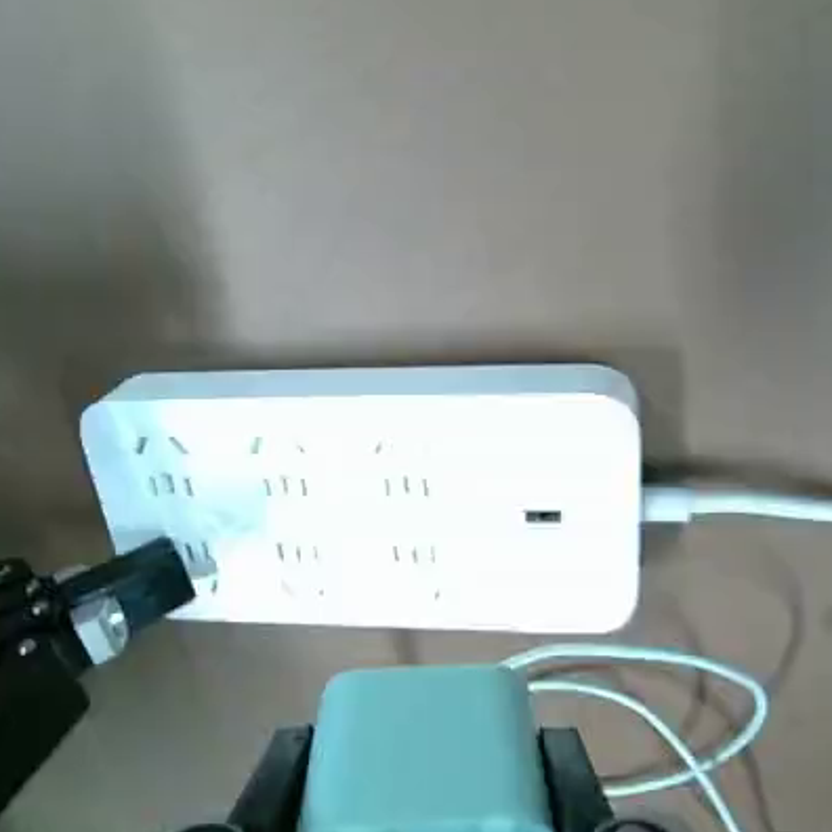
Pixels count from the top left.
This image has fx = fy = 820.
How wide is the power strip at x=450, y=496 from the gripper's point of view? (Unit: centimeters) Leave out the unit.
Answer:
9.0
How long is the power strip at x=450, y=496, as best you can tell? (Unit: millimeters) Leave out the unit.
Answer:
182
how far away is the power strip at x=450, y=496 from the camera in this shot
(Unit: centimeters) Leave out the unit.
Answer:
25.9
